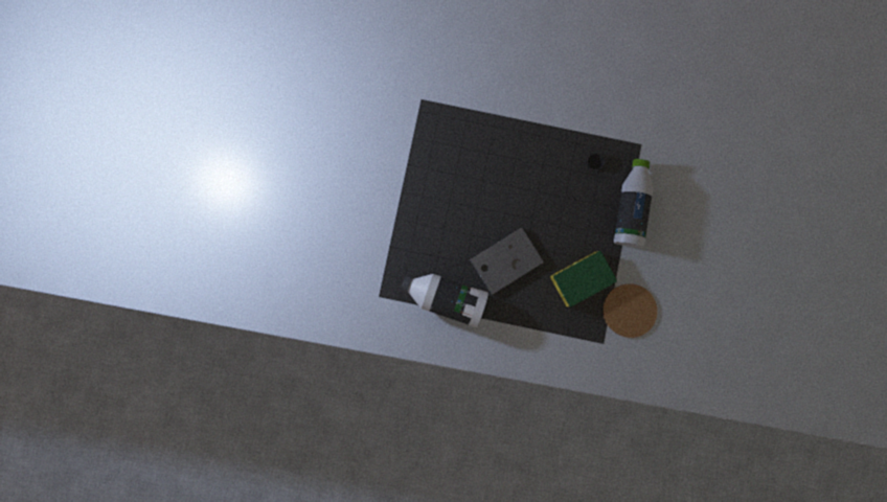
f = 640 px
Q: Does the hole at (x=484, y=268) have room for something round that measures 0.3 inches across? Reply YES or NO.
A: YES
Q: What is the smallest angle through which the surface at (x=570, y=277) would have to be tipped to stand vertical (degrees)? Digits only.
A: 90
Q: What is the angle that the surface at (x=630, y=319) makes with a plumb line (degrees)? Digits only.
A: 90
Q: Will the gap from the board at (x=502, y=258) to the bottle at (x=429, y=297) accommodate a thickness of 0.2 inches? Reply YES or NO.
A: YES
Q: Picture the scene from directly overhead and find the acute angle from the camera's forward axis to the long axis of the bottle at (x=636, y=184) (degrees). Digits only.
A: 9
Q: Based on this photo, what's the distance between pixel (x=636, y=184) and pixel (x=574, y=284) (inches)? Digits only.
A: 8.2
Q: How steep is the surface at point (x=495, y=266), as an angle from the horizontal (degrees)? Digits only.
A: 0
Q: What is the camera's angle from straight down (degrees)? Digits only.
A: 4
